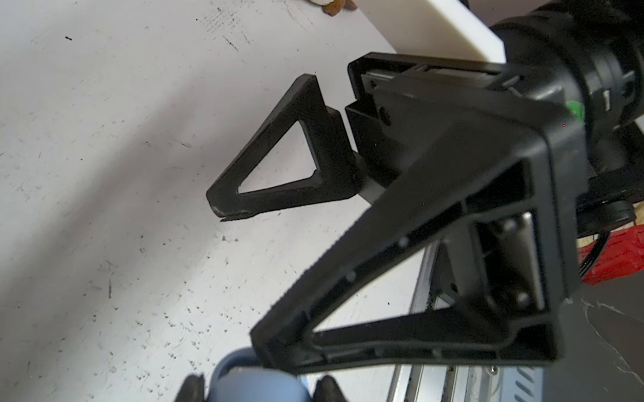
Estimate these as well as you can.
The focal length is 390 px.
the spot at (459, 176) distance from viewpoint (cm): 9.5
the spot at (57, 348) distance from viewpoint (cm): 21.5
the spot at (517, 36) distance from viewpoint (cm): 15.6
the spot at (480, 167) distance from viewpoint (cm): 9.2
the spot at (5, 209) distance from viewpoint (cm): 22.6
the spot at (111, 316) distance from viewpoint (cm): 23.5
